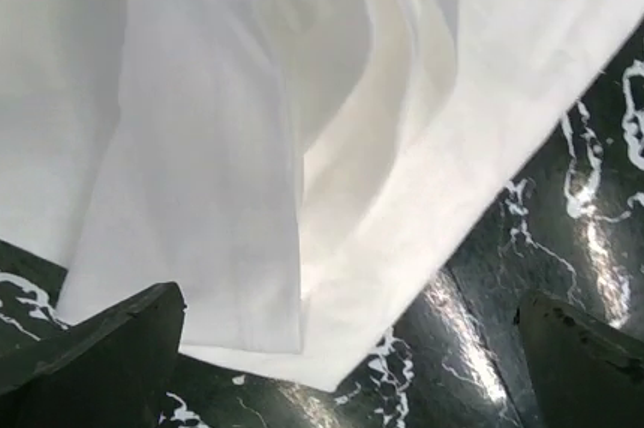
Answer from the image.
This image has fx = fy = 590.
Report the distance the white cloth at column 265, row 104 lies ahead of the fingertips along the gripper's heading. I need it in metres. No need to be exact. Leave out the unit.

0.07

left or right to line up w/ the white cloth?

left

